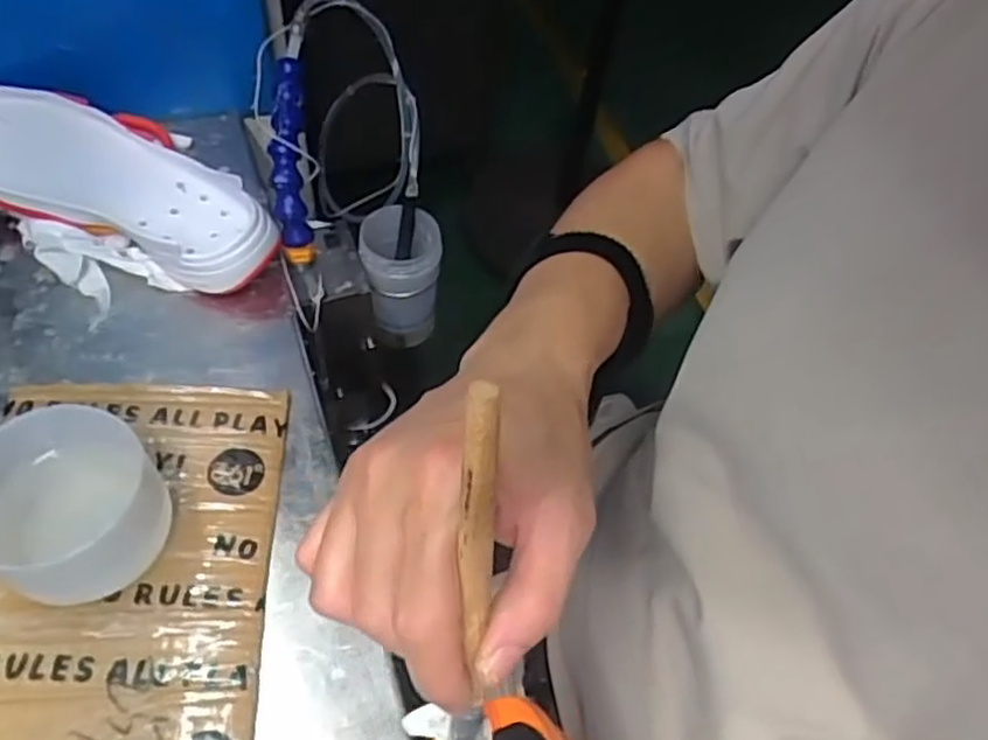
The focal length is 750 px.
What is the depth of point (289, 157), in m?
0.542
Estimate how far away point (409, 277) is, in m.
0.673
